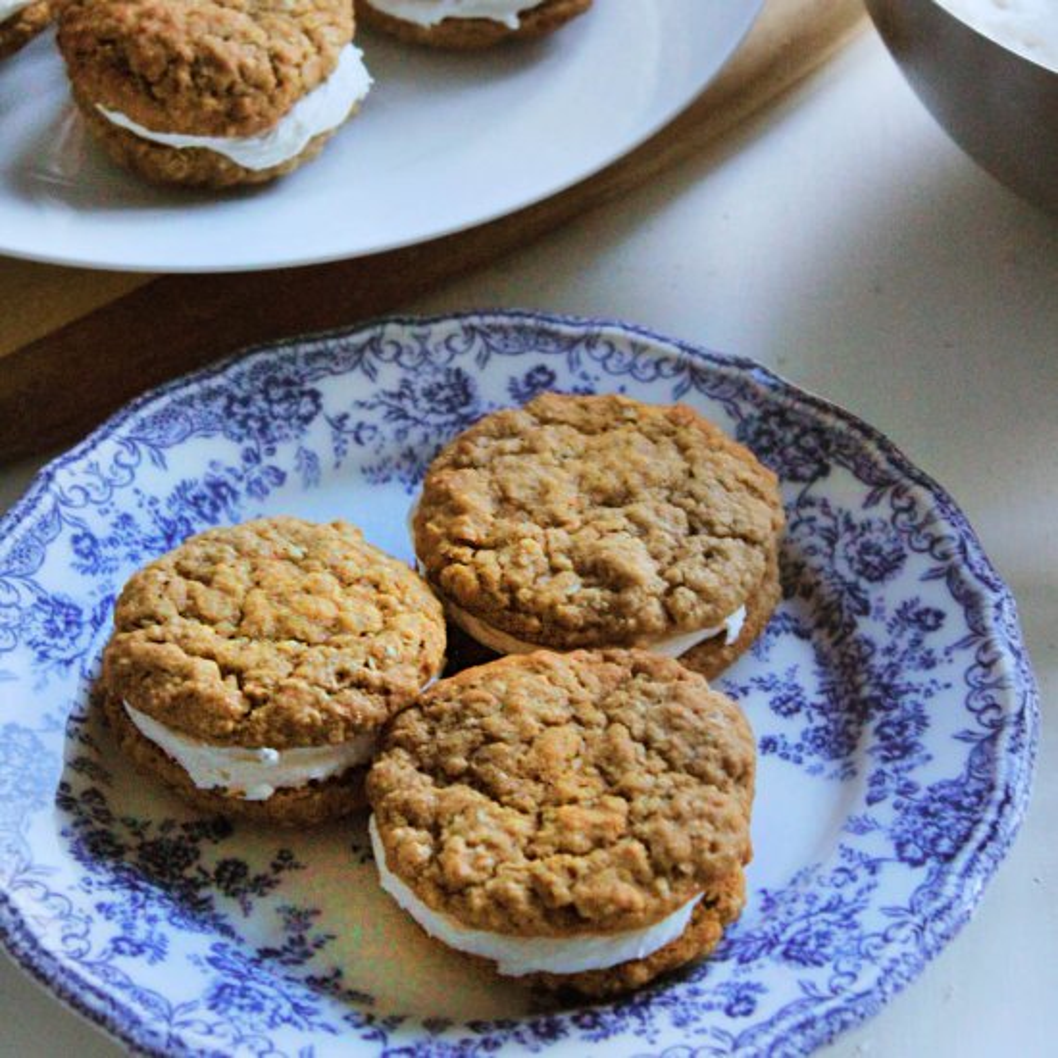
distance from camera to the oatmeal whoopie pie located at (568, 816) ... 48 cm
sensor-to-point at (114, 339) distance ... 60 cm
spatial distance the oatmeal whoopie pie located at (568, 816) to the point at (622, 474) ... 10 cm
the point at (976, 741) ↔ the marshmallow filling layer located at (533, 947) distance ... 11 cm
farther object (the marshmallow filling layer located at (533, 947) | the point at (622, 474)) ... the point at (622, 474)
